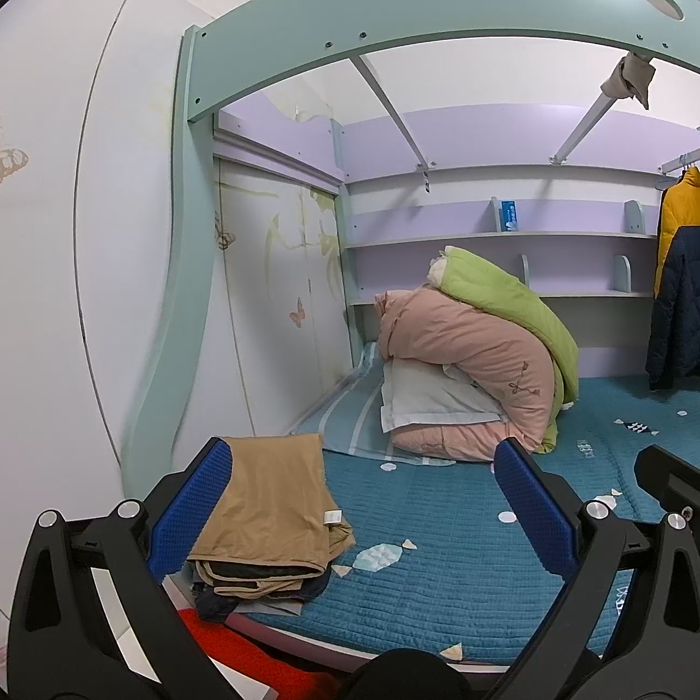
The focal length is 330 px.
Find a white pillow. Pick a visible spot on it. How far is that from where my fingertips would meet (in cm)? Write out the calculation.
Where the fingertips would meet: at (360, 439), depth ~ 13.1 cm
White pillow: at (417, 390), depth ~ 95.4 cm
Forward = object depth - fingertip depth = 95.4 - 13.1 = 82.3 cm
Right of the fingertips ~ 16.3 cm
Down from the fingertips ~ 7.3 cm
Total distance = sqrt(forward**2 + right**2 + down**2) = sqrt(82.3**2 + 16.3**2 + 7.3**2) = 84.2 cm
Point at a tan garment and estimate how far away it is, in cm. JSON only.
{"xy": [268, 516], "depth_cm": 50.7}
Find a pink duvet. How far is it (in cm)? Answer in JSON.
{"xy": [423, 324], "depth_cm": 94.1}
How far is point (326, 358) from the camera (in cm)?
132.8
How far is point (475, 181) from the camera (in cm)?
126.3
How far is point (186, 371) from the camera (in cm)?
63.3
